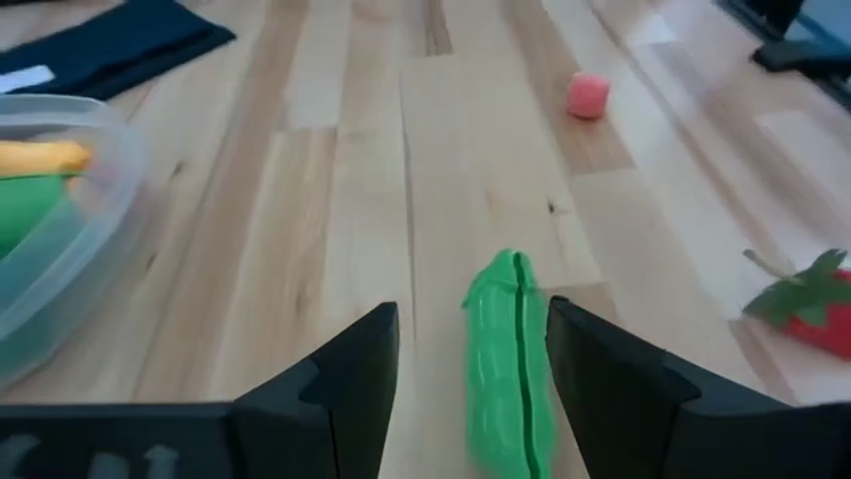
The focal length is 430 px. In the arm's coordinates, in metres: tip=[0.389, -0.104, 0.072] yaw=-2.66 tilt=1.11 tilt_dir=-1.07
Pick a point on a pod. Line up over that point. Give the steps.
Pod: pixel (504, 359)
Where the gripper would land: (465, 404)
Gap right in the picture ~ 0.013 m
Gap up in the picture ~ 0.012 m
Picture right, in the arm's axes = (cos(yaw), sin(yaw)) = (cos(-2.66), sin(-2.66)) = (-0.886, -0.463)
Picture up, in the arm's axes = (-sin(yaw), cos(yaw)) = (0.463, -0.886)
Move = gap right * picture right + gap up * picture up = 0.013 * (-0.886, -0.463) + 0.012 * (0.463, -0.886) = (-0.006, -0.017) m
Goal = tip + move = (0.389, -0.104) + (-0.006, -0.017) = (0.383, -0.121) m
Length of the move = sqrt((-0.006)**2 + (-0.017)**2) = 0.018 m
Lined up before the move (within 0.02 m)? 0.018 < 0.02, so yes
